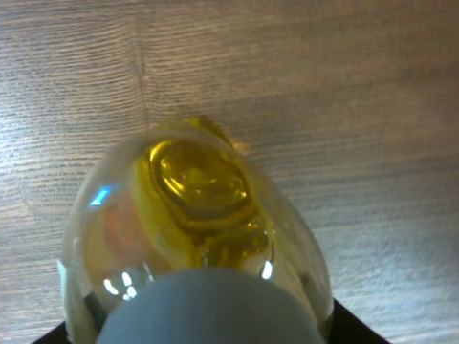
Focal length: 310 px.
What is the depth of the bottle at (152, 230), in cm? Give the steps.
Physical span ≈ 14.3 cm
Edges: (65, 233), (306, 225)
Span in the image = sqrt((306 - 65)^2 + (233 - 225)^2) = 241 px
Distance from the camera = focal length * physical span / span in the image = 310 * 14.3 / 241 = 18.4 cm
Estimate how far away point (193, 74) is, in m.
0.168
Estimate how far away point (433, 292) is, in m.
0.202
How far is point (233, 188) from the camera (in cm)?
18.0
